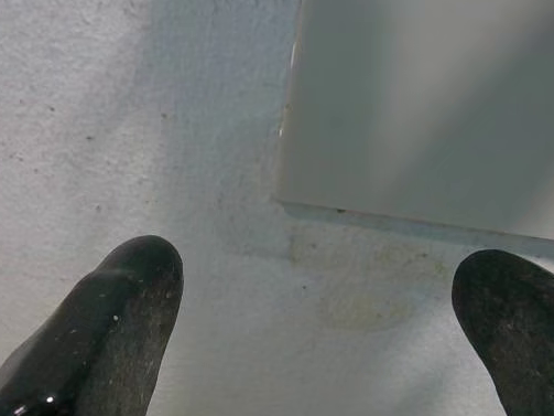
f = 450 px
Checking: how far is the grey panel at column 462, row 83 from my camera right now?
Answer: about 136 mm
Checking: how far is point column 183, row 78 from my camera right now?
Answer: about 147 mm
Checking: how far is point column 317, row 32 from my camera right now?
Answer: about 136 mm
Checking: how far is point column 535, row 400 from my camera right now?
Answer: about 71 mm
